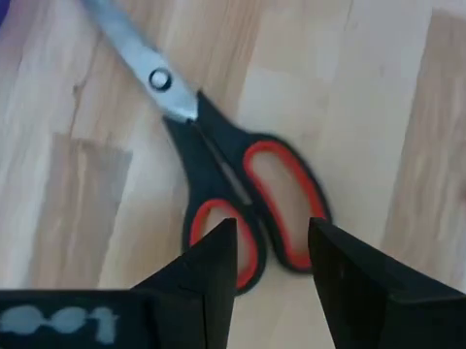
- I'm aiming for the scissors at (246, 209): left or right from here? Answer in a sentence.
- Relative to the gripper, the scissors at (246, 209) is on the left.
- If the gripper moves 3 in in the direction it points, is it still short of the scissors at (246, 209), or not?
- No
